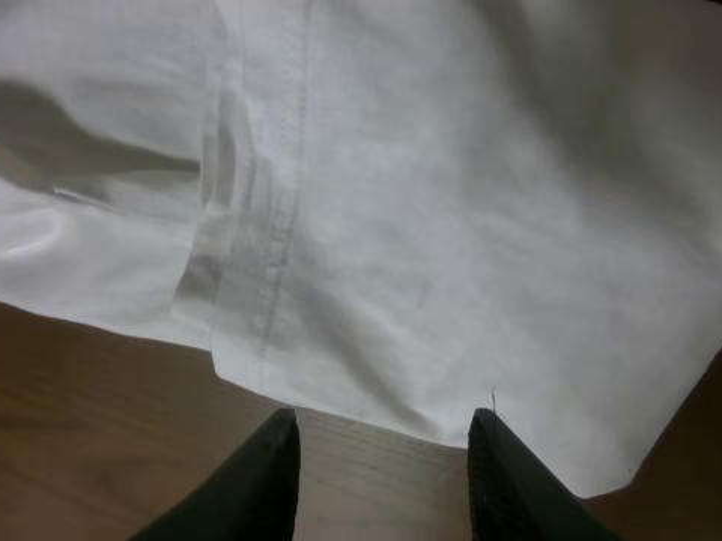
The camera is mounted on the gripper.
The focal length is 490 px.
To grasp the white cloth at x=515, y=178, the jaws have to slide right.
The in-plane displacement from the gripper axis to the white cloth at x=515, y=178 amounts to 0.042 m right and 0.031 m up.
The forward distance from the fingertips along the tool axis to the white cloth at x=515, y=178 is 0.088 m.
